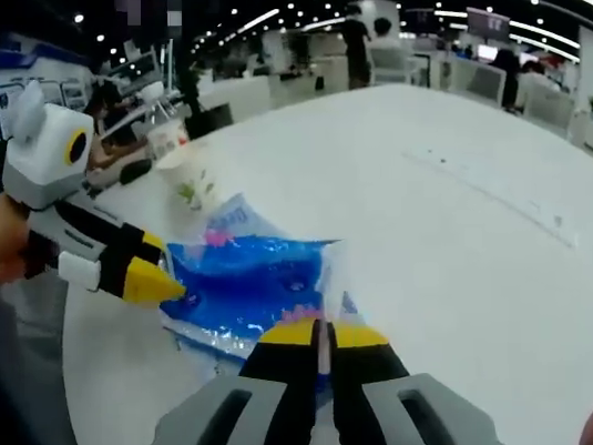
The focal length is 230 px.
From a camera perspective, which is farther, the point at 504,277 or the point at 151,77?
the point at 151,77

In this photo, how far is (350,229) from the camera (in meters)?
0.22

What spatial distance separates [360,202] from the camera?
9.89 inches

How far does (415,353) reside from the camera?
0.405ft

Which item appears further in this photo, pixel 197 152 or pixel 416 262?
pixel 197 152

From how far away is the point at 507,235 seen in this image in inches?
6.69

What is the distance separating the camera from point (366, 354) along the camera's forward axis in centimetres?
7.1

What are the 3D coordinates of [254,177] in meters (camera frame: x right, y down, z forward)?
(-0.062, -0.066, 0.338)

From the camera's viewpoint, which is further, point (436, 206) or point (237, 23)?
point (237, 23)

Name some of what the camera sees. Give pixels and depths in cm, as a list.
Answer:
- big white desk [483,210]: 20.4 cm

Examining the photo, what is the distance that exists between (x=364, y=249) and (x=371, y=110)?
1.507 ft

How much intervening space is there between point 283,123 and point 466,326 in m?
0.53

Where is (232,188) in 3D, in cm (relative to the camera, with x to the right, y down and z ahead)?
(-9.2, -4.8, 32.5)

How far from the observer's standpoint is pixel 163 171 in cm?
23.0

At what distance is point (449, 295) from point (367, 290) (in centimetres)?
6.7

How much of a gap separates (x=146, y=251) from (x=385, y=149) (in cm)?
34.8

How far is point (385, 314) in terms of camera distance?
151mm

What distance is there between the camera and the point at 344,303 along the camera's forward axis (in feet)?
0.53
